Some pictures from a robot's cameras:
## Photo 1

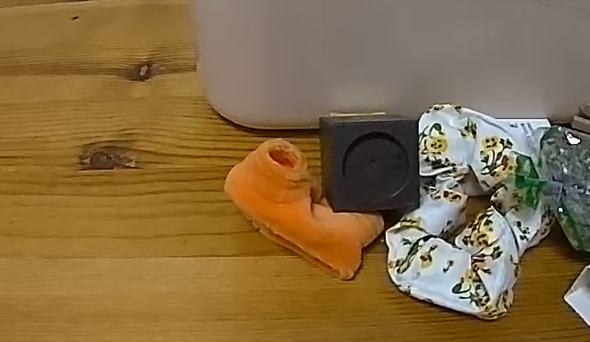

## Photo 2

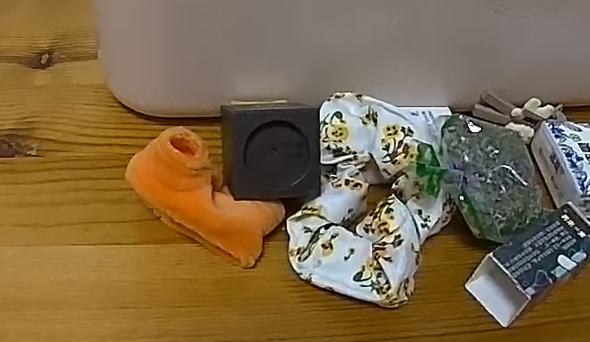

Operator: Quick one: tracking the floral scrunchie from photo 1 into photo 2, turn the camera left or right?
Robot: left
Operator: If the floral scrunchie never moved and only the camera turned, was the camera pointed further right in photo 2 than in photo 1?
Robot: yes
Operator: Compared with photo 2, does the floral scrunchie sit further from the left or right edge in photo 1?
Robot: left
